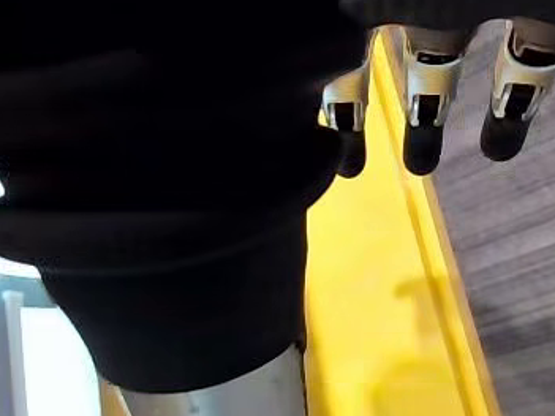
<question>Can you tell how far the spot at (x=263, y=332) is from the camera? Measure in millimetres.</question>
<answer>63 mm</answer>
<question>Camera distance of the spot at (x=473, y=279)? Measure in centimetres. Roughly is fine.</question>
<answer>62 cm</answer>
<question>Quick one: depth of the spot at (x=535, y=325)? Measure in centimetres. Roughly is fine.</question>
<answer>55 cm</answer>
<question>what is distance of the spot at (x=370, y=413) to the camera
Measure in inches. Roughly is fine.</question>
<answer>14 in</answer>
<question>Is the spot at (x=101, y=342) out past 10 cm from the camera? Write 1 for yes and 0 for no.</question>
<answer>0</answer>
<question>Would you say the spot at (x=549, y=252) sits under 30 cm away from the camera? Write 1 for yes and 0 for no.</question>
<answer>0</answer>
